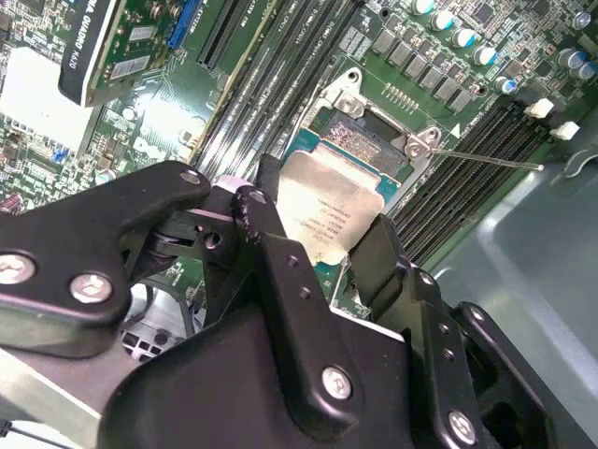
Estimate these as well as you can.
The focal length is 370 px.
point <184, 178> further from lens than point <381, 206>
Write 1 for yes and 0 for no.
0
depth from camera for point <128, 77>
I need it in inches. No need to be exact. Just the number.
6
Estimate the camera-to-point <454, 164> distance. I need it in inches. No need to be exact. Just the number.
8
